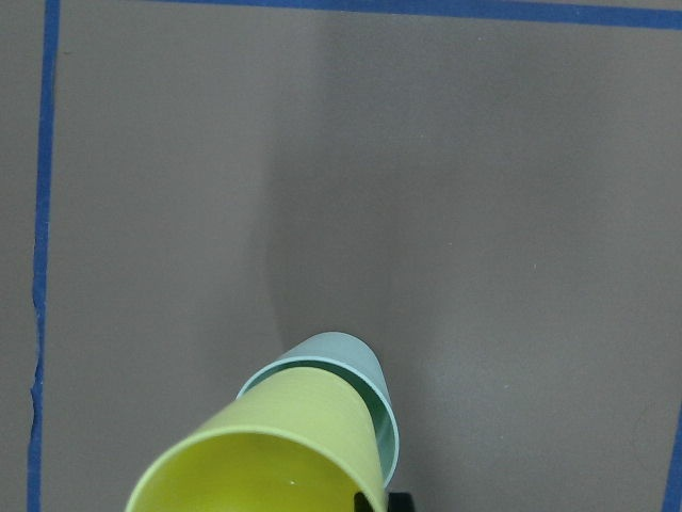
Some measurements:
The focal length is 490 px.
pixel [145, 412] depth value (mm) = 323
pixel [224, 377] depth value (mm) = 315
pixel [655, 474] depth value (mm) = 292
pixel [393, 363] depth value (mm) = 303
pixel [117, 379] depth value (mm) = 323
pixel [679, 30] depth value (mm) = 267
